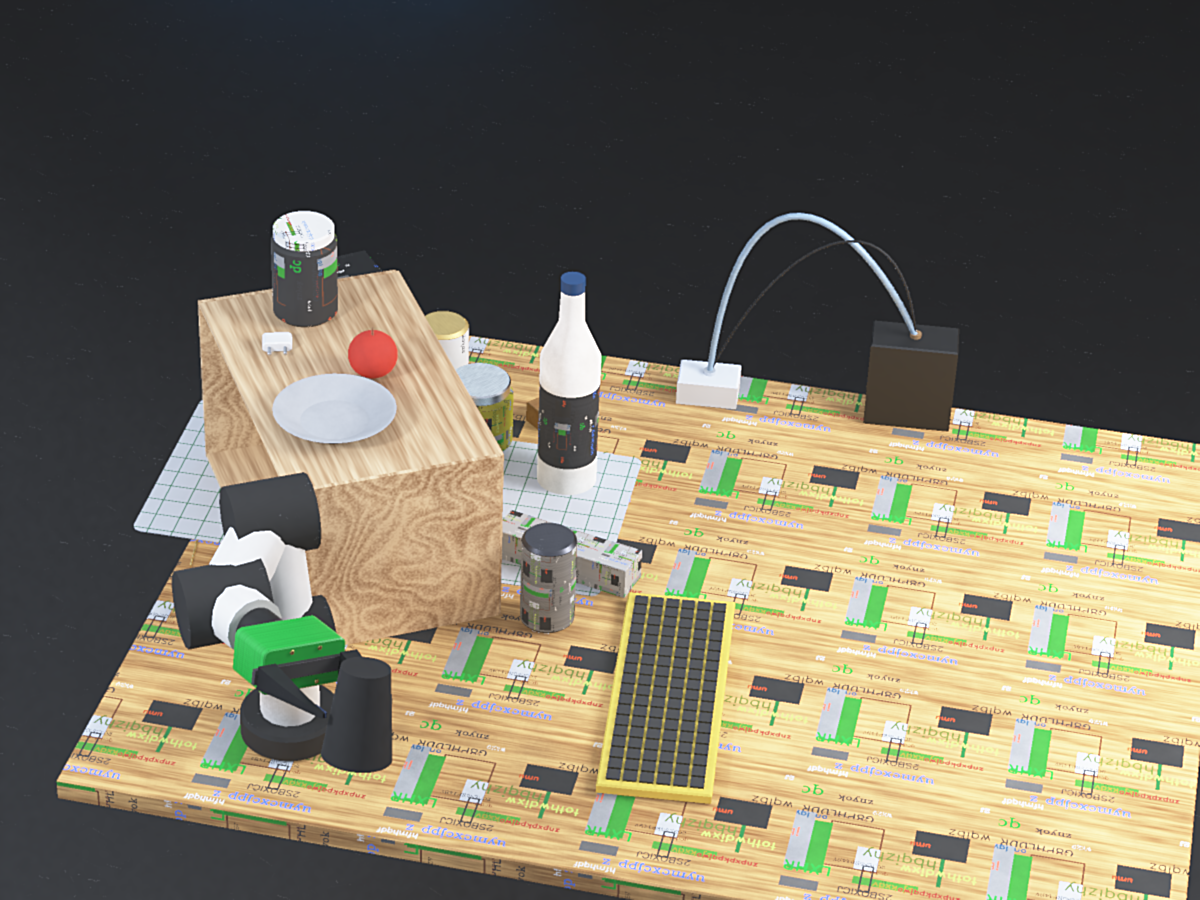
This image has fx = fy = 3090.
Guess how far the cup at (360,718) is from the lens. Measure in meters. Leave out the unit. 3.13
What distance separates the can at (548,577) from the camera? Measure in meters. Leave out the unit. 3.64
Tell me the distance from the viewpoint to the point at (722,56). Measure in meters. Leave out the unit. 6.39
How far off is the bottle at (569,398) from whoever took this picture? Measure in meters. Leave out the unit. 3.84
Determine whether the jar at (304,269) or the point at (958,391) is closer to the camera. jar at (304,269)
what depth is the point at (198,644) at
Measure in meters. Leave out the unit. 3.35
